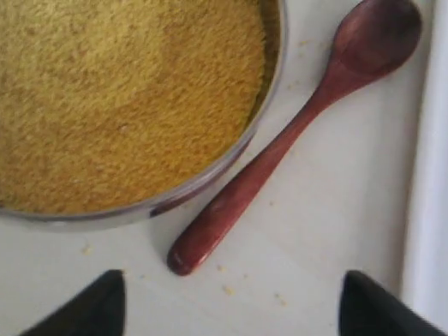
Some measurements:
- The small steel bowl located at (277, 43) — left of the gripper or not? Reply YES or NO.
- NO
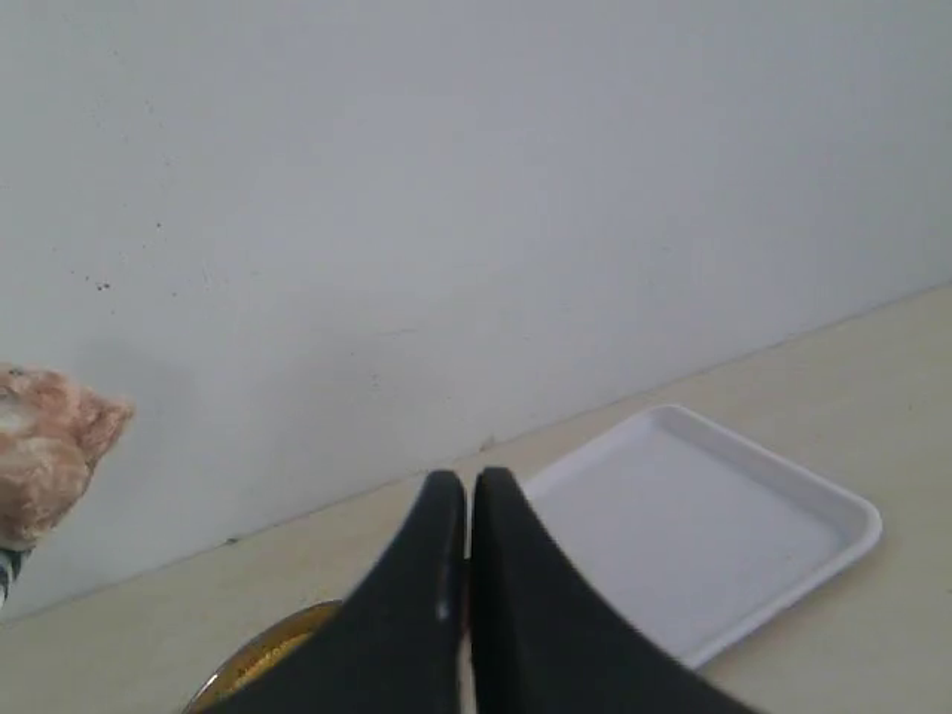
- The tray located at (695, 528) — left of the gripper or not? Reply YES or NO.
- NO
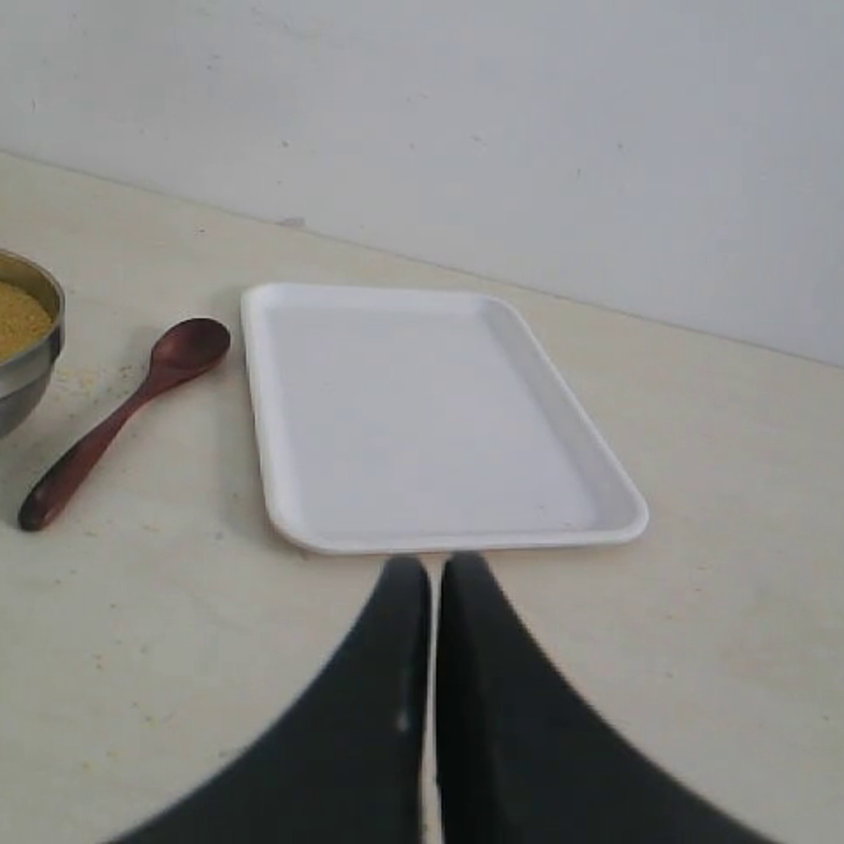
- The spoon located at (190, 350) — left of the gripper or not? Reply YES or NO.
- YES
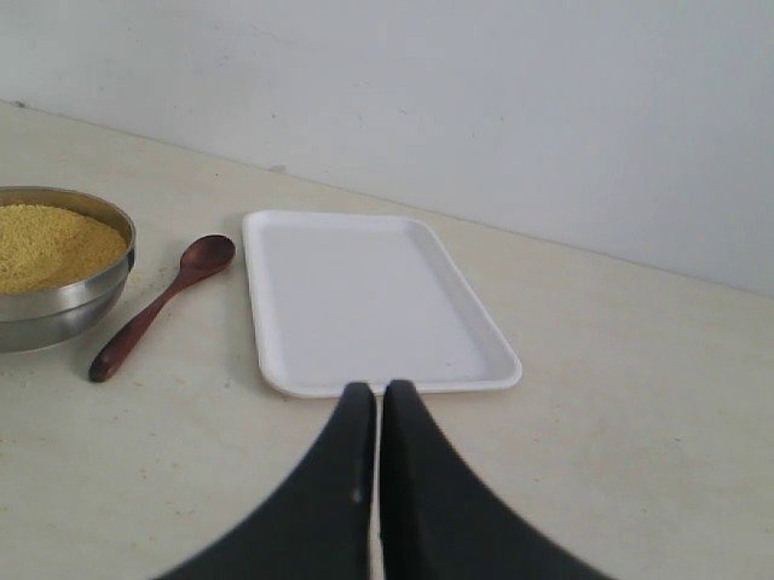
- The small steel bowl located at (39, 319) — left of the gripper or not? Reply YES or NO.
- YES
